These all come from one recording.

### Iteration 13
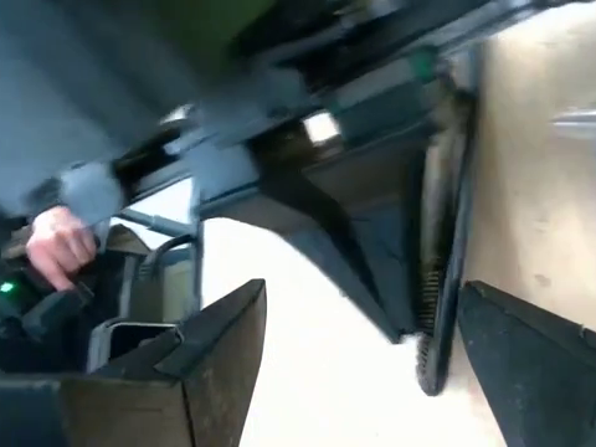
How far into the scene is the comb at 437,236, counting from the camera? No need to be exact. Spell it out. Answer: One hundred thirty millimetres
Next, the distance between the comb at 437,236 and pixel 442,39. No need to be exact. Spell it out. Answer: Fifty-nine millimetres
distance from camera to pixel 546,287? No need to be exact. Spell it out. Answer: One hundred two millimetres
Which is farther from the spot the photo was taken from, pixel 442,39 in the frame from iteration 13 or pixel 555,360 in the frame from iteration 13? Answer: Pixel 442,39 in the frame from iteration 13
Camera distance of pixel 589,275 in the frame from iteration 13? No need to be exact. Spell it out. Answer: Ninety-five millimetres

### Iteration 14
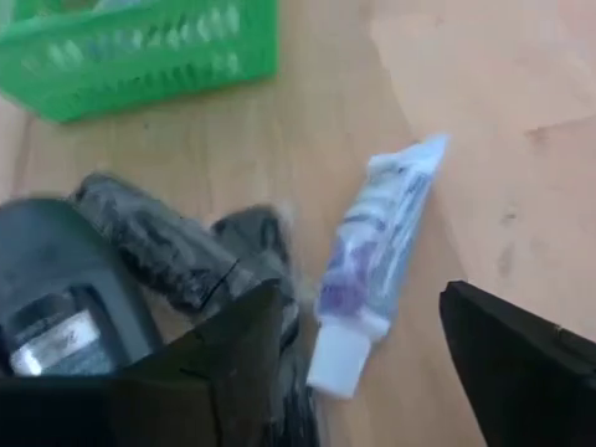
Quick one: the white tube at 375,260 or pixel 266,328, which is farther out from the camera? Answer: The white tube at 375,260

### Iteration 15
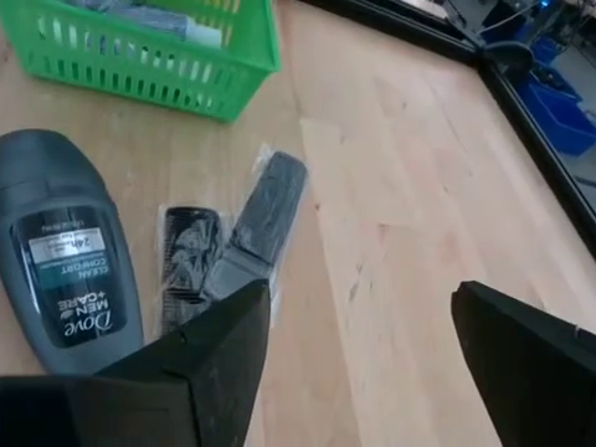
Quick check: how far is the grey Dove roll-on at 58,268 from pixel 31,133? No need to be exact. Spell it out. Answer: Sixty-four millimetres
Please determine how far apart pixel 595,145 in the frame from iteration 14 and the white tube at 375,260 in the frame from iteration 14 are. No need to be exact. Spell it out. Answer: One hundred eleven millimetres
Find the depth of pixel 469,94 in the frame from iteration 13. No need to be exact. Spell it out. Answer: One hundred thirty-four millimetres
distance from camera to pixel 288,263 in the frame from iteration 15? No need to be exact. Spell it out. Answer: Two hundred thirty-eight millimetres
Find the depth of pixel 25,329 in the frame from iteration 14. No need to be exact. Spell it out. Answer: One hundred twenty-one millimetres
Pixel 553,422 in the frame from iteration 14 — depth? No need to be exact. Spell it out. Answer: Sixty-two millimetres
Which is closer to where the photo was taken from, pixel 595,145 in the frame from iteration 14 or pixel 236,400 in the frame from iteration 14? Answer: Pixel 236,400 in the frame from iteration 14
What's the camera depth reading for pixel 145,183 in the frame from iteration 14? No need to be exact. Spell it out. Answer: One hundred ninety-two millimetres
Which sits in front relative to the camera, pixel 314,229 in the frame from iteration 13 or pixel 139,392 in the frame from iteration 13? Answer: Pixel 139,392 in the frame from iteration 13
